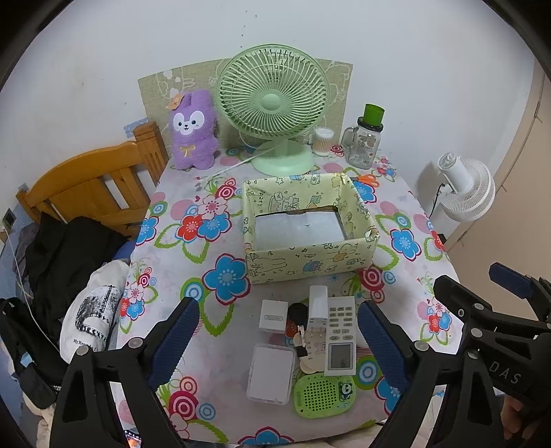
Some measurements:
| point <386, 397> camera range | 0.230 meters |
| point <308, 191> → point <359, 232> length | 0.122 meters |
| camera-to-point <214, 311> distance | 0.320 meters |
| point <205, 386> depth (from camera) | 0.247 meters |
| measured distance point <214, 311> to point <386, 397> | 0.315 meters |
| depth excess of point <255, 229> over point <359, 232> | 0.067 meters |
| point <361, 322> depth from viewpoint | 0.105 meters |
